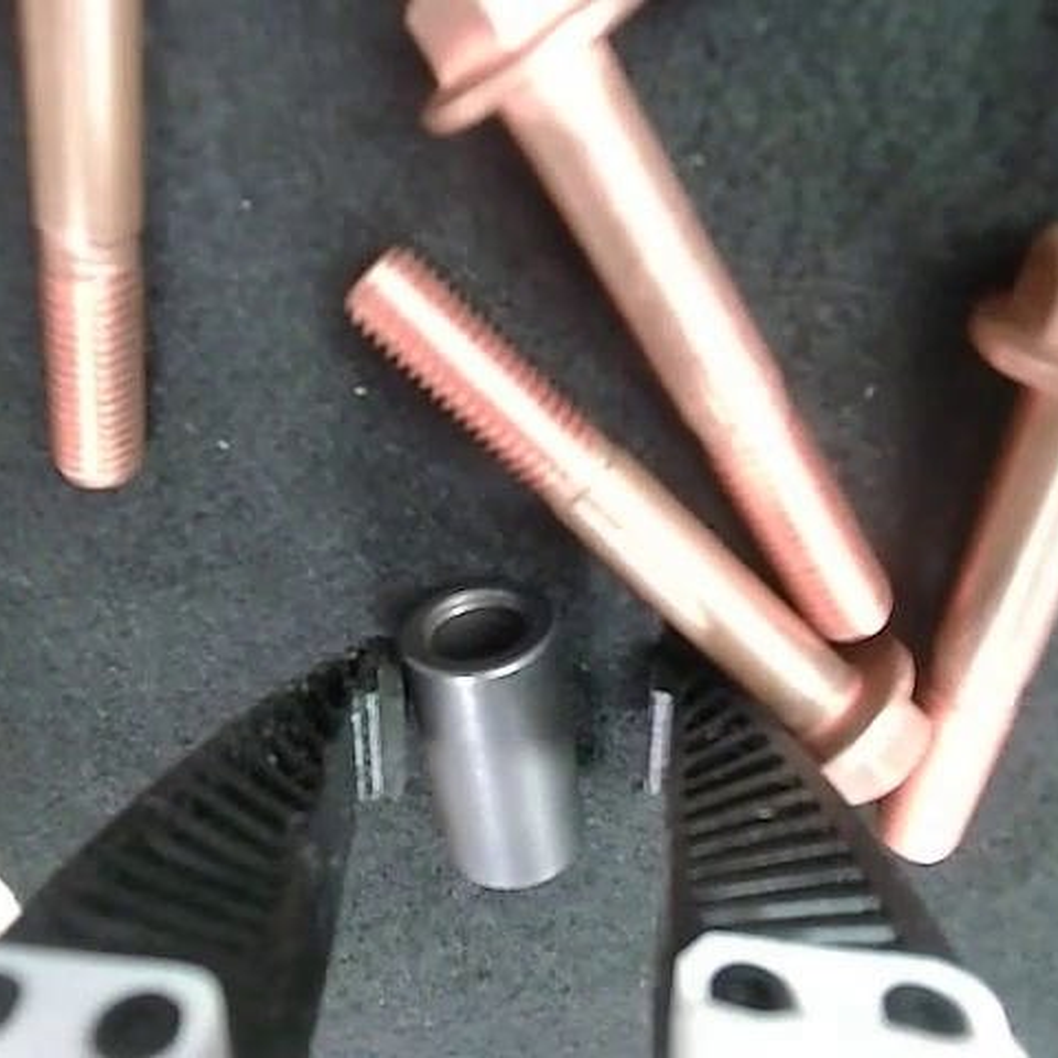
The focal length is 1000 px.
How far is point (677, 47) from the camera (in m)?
0.097
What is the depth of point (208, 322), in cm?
12.0
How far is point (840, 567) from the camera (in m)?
0.115
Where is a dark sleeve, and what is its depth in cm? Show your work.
Pixel: (499, 759)
Endpoints: (466, 586), (535, 884)
Apparent span = √((535 − 466)² + (884 − 586)²) = 306 px
True span ≈ 4.0 cm
Distance = focal length × true span / apparent span = 1000 × 4.0 / 306 = 13.1 cm
